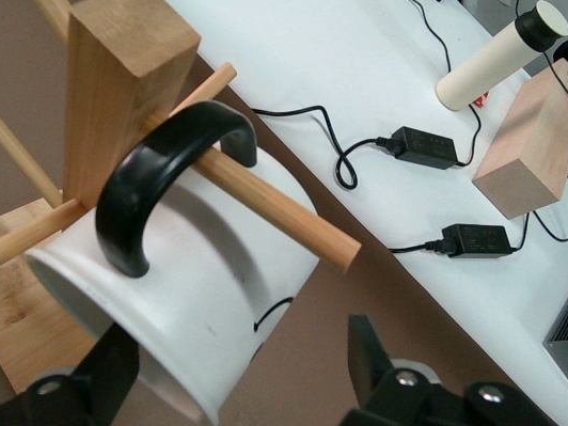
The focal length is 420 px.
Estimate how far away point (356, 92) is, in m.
0.663
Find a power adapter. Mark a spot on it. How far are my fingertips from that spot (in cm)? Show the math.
Where the fingertips would meet: pixel (244, 330), depth ≈ 16.4 cm
Power adapter: pixel (427, 148), depth ≈ 63.6 cm
Forward = object depth - fingertip depth = 63.6 - 16.4 = 47.2 cm
Right of the fingertips ≈ 25.2 cm
Down from the fingertips ≈ -10.1 cm
Total distance = sqrt(forward^2 + right^2 + down^2) = sqrt(47.2^2 + 25.2^2 + (-10.1)^2) = 54.5 cm
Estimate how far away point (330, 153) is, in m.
0.584
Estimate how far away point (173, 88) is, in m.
0.126
